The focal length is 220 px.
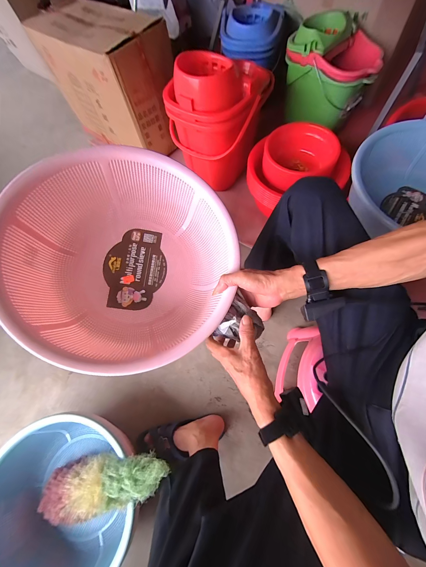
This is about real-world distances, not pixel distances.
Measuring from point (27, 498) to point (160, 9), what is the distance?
2.131 metres

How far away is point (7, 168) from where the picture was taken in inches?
47.58

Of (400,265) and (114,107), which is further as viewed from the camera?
(114,107)

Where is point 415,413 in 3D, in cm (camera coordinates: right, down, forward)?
(23.3, 15.1, 24.7)

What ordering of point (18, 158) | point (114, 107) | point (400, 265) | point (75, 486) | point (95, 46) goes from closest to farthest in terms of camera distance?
1. point (400, 265)
2. point (75, 486)
3. point (95, 46)
4. point (114, 107)
5. point (18, 158)

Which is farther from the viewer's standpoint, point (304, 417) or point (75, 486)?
point (75, 486)

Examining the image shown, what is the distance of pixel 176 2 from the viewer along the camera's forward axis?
130.9 centimetres

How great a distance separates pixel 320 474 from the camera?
0.887 ft

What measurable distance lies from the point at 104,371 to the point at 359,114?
152.3 cm

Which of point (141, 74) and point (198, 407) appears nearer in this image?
point (198, 407)

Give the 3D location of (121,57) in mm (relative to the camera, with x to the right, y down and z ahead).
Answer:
(-302, -739, 772)

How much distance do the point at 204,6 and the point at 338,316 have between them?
6.492 ft

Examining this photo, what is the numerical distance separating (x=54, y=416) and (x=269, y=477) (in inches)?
22.11

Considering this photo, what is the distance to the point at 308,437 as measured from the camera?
31.8cm

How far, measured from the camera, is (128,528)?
0.524 meters

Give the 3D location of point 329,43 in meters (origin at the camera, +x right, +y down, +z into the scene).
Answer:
(0.434, -0.890, 0.869)

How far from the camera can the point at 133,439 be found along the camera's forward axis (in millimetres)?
675

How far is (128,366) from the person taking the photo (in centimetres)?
34.5

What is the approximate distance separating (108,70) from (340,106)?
35.45 inches

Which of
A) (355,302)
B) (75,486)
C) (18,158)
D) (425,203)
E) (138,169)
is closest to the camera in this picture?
(355,302)

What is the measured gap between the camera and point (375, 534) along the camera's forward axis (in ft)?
0.769

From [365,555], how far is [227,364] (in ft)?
0.827

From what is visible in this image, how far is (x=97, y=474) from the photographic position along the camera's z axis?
0.506 m
